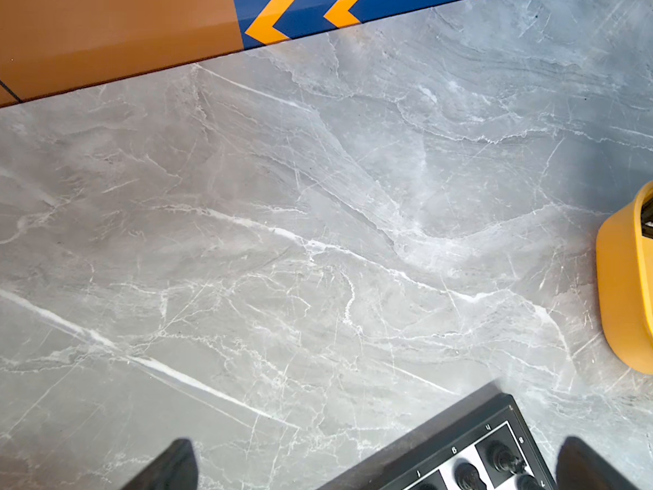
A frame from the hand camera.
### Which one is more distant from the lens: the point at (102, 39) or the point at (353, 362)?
The point at (102, 39) is the farther one.

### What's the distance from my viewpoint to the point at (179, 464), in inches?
Approximately 3.6in.

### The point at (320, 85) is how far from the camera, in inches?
Its depth is about 14.8in.

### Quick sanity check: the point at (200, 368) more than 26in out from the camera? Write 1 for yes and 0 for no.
0

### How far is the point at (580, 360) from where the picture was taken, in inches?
Maybe 12.0in.

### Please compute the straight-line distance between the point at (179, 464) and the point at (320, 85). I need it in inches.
Close to 13.7in.

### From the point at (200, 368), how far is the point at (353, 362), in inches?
Roughly 4.6in.

